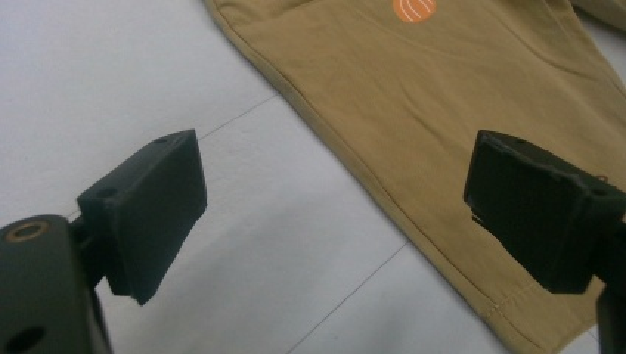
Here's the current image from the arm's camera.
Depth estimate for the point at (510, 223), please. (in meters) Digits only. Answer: 0.081
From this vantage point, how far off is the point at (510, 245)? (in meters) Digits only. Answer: 0.082
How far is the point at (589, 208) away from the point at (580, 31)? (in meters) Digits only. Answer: 0.183
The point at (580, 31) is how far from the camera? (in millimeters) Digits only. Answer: 184
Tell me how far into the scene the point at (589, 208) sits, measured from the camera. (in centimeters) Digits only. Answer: 6.2
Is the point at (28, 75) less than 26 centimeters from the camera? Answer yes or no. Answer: yes
